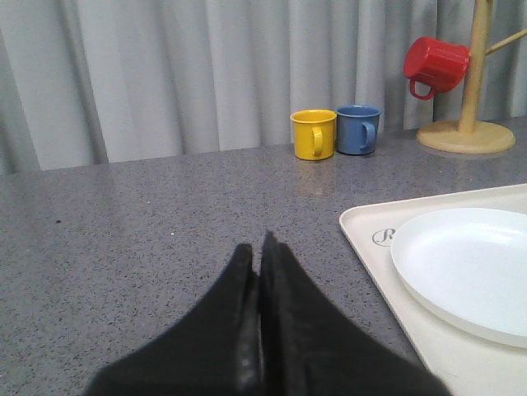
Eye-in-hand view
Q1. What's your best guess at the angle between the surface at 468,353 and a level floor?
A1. roughly 1 degree

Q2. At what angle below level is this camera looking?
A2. roughly 26 degrees

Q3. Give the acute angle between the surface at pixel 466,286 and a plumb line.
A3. roughly 89 degrees

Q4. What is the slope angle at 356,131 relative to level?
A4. roughly 84 degrees

